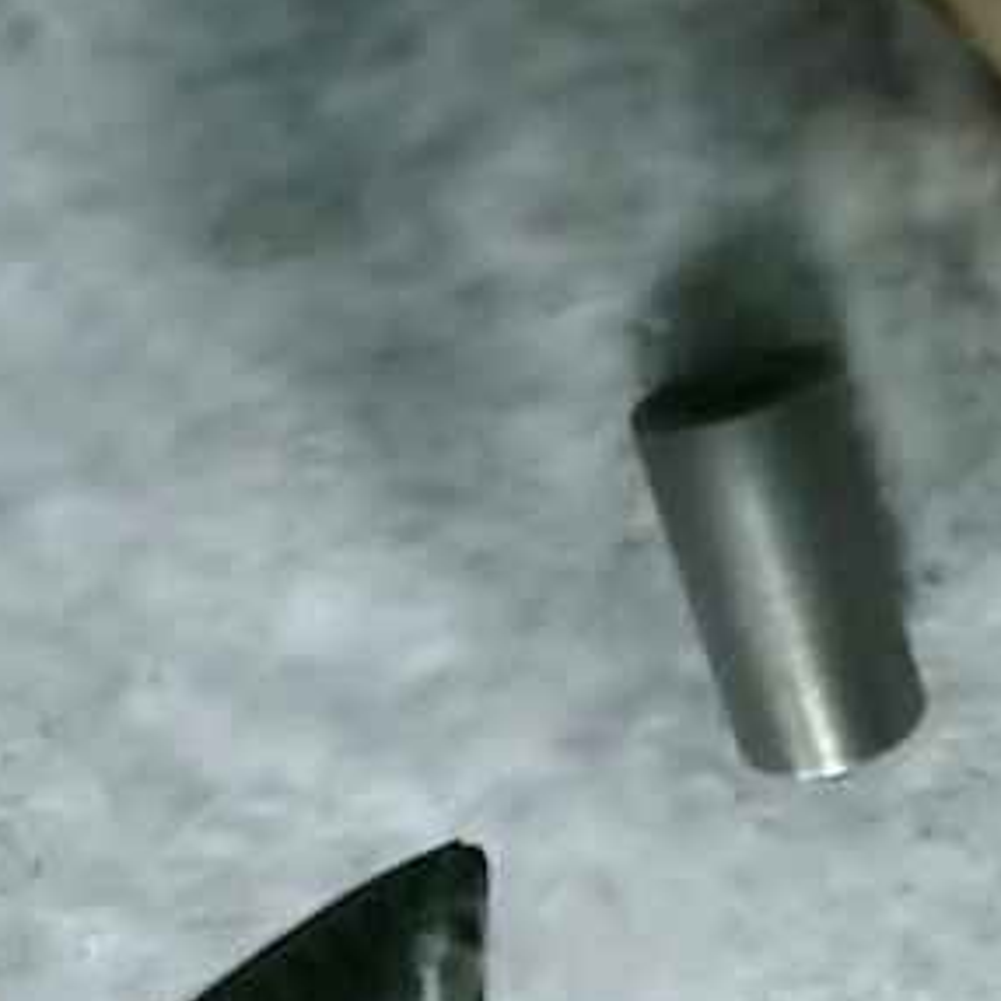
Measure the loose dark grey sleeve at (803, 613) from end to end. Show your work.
Actual size ≈ 3.8 cm
Opposite edges: (728, 362), (850, 767)
Size in the image = sqrt((850 - 728)^2 + (767 - 362)^2) = 423 px
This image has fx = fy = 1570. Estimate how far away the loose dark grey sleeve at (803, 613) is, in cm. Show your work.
Distance from the camera = focal length * actual size / size in the image = 1570 * 3.8 / 423 = 14.1 cm
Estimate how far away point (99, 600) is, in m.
0.15
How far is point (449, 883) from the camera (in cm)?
11.6
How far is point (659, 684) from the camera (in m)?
0.15
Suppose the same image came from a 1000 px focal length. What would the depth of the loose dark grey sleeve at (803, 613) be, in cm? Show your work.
Distance from the camera = focal length * actual size / size in the image = 1000 * 3.8 / 423 = 9.0 cm
